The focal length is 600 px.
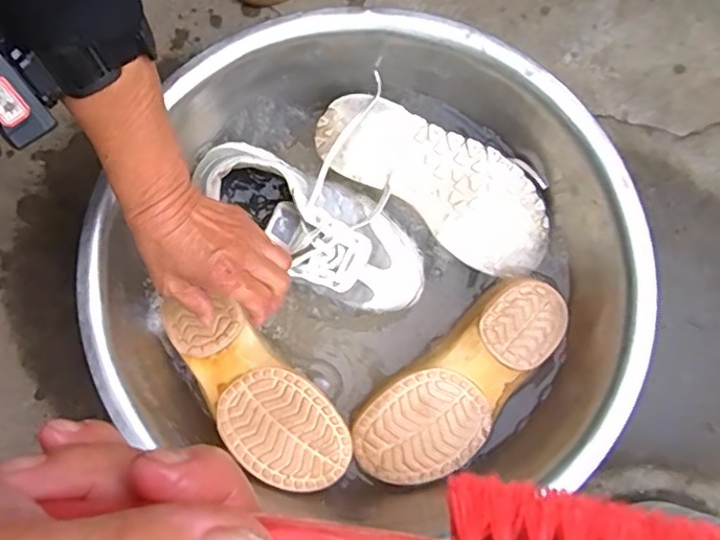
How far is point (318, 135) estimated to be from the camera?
582 mm

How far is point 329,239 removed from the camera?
557mm

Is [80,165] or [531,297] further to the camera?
[80,165]

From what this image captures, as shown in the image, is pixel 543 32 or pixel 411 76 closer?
pixel 411 76

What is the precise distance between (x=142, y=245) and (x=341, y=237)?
0.204 meters

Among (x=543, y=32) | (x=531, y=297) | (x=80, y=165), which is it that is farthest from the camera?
(x=543, y=32)

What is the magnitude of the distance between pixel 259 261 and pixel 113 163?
12.5 cm

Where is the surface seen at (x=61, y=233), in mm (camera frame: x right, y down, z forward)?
(-328, -40, 619)

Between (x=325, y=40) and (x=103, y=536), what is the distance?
539 millimetres

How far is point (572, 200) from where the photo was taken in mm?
587

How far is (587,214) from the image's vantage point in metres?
0.568

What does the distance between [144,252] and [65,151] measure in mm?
303

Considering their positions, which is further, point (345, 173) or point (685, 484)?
point (685, 484)

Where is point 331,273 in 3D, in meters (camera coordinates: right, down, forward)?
(-0.029, 0.003, 0.571)

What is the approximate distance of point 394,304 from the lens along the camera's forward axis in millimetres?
581

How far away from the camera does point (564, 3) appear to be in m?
0.725

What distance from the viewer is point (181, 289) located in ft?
1.424

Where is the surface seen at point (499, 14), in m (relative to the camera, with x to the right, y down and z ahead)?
(0.159, -0.298, 0.727)

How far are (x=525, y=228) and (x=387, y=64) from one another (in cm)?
20.9

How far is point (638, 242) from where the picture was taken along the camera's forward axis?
1.727 feet

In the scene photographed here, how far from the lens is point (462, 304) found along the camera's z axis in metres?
0.582

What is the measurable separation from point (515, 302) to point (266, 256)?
235 millimetres

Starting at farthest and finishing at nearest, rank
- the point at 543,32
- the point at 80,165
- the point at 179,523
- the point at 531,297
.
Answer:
1. the point at 543,32
2. the point at 80,165
3. the point at 531,297
4. the point at 179,523
